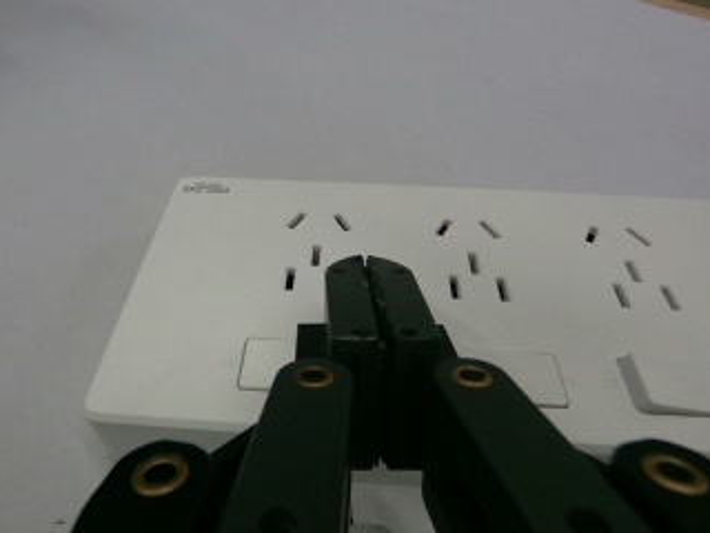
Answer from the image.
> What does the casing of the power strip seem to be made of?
Plastic
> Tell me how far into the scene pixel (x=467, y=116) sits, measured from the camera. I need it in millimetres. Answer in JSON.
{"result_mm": 235}
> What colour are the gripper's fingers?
Black
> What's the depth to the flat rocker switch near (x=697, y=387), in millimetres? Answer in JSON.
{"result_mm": 112}
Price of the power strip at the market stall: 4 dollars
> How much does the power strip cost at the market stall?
4 dollars
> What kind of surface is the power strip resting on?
It is resting on a plain, pale grey surface.
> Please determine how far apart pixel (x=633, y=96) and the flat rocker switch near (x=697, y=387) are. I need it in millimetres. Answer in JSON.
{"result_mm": 196}
